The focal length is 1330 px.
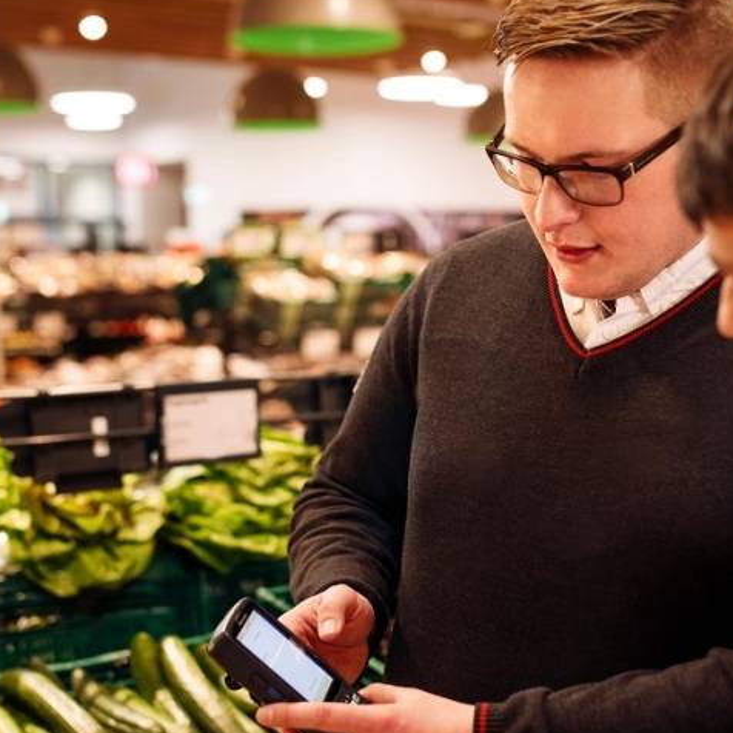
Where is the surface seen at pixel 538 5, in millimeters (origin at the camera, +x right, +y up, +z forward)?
(174, 366, 1363)

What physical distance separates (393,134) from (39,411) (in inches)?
580

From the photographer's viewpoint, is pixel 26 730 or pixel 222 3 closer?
pixel 26 730

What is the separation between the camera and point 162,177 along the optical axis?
18.8m

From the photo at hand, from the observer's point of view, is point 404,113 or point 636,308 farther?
point 404,113

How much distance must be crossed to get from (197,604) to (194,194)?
15020 millimetres

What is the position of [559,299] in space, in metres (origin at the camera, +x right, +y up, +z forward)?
(0.22, 0.08, 1.53)

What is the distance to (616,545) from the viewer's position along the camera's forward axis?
1.36m

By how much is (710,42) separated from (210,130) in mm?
16769

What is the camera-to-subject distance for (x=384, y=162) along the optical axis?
674 inches

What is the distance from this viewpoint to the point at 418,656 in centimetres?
157

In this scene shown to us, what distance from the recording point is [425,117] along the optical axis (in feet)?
55.8

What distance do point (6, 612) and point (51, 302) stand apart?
6561 millimetres

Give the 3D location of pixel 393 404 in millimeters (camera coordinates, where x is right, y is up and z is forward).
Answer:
(35, -49, 1727)

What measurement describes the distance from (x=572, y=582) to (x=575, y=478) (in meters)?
0.11

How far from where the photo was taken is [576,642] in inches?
55.0

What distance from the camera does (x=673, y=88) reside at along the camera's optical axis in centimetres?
136

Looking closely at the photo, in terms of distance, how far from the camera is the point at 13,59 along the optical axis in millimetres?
7590

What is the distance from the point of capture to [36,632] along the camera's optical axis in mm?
2808

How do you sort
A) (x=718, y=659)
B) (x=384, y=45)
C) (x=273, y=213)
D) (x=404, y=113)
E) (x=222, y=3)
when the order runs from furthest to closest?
(x=404, y=113)
(x=273, y=213)
(x=222, y=3)
(x=384, y=45)
(x=718, y=659)

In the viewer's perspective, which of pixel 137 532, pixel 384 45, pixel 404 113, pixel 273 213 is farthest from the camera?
pixel 404 113

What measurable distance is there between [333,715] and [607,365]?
1.57 ft

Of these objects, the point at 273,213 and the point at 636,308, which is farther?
the point at 273,213
